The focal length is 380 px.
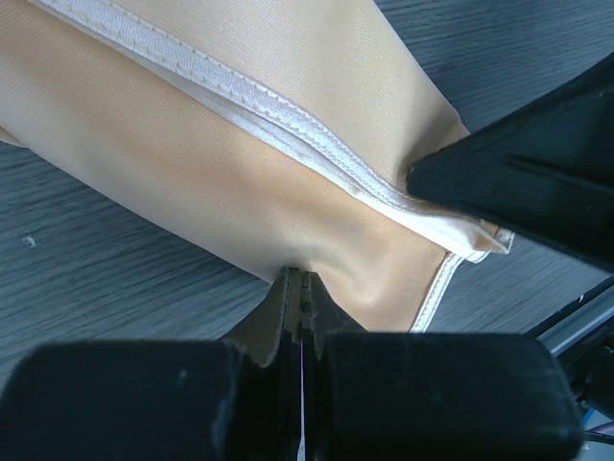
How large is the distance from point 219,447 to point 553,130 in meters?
0.13

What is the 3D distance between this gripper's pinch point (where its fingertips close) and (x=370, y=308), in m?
0.04

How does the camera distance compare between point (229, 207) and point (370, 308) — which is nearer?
point (229, 207)

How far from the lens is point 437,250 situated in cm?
17.9

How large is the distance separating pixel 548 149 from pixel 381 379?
122 millimetres

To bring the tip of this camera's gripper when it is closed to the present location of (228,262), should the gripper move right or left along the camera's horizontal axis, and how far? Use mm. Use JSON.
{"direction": "left", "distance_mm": 26}

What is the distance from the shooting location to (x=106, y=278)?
0.12 meters

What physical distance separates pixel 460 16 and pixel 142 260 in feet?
0.51

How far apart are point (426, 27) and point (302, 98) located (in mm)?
64

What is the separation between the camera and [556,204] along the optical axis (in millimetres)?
127

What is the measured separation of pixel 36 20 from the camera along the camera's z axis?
9.1 centimetres

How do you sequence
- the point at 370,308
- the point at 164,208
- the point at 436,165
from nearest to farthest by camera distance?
the point at 164,208 < the point at 436,165 < the point at 370,308

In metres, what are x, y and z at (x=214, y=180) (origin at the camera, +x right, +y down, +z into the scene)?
(-0.030, -0.017, 0.122)

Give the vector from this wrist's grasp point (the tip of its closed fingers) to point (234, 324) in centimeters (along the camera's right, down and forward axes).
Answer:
(-2.6, 1.8, 0.1)

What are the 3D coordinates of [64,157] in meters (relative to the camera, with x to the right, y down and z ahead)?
(-0.068, -0.021, 0.104)

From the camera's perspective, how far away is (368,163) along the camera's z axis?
5.64 inches

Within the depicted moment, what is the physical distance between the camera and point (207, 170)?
12.0 cm

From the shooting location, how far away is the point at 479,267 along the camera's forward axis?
218 mm

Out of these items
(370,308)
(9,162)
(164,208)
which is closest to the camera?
(9,162)

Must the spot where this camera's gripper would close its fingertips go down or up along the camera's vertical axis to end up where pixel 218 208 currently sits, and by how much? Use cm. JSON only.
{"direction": "up", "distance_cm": 2.6}

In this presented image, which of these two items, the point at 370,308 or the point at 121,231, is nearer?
the point at 121,231

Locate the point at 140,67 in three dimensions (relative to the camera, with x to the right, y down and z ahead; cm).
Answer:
(-4.6, -4.6, 10.3)

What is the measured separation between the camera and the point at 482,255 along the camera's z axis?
0.19m

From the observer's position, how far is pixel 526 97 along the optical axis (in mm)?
189

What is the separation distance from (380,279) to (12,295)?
0.13m

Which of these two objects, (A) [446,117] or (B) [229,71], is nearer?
(B) [229,71]

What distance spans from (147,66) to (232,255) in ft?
0.22
